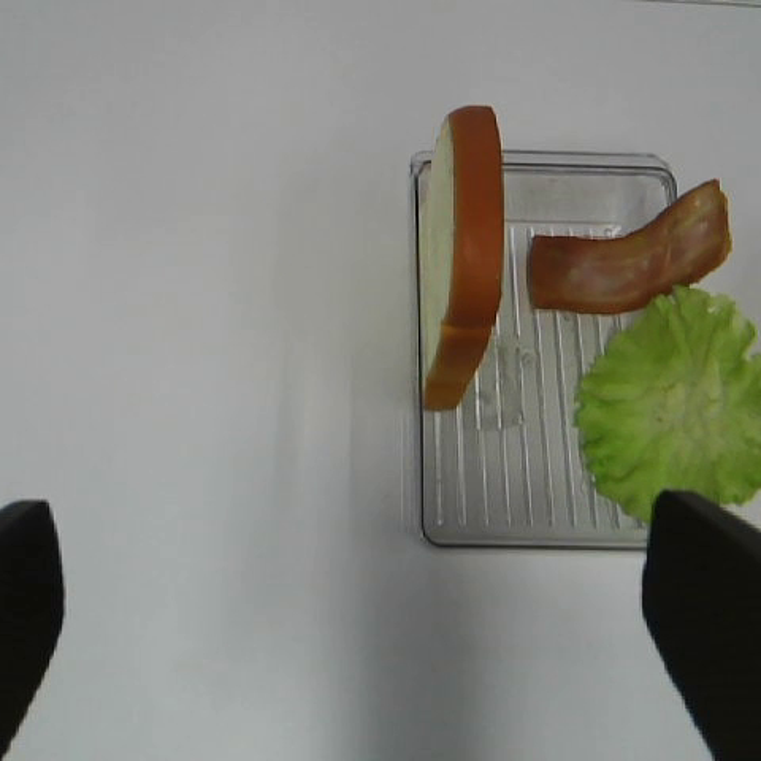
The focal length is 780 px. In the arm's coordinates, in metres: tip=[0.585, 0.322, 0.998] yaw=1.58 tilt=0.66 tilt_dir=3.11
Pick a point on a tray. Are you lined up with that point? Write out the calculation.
Tray: pixel (501, 466)
Spot straight below the gripper: (322, 572)
Error right in the picture ≈ 0.089 m
Error up in the picture ≈ 0.052 m
Picture right, in the arm's axes = (cos(yaw), sin(yaw)) = (cos(1.58), sin(1.58)) = (-0.009, 1.000)
Picture up, in the arm's axes = (-sin(yaw), cos(yaw)) = (-1.000, -0.009)
Move = error right × picture right + error up × picture up = 0.089 × (-0.009, 1.000) + 0.052 × (-1.000, -0.009) = (-0.053, 0.089) m
New position = tip + move = (0.585, 0.322) + (-0.053, 0.089) = (0.532, 0.411) m
Length of the move = √((-0.053)² + 0.089²) = 0.104 m
Lined up (within 0.02 m)? 0.104 ≥ 0.02, so no
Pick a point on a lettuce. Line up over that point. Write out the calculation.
Lettuce: pixel (674, 416)
Spot straight below the gripper: (322, 572)
Error right in the picture ≈ 0.166 m
Error up in the picture ≈ 0.073 m
Picture right, in the arm's axes = (cos(yaw), sin(yaw)) = (cos(1.58), sin(1.58)) = (-0.009, 1.000)
Picture up, in the arm's axes = (-sin(yaw), cos(yaw)) = (-1.000, -0.009)
Move = error right × picture right + error up × picture up = 0.166 × (-0.009, 1.000) + 0.073 × (-1.000, -0.009) = (-0.074, 0.165) m
New position = tip + move = (0.585, 0.322) + (-0.074, 0.165) = (0.511, 0.487) m
Length of the move = √((-0.074)² + 0.165²) = 0.181 m
Lined up before moving (within 0.02 m)? 0.181 ≥ 0.02, so no
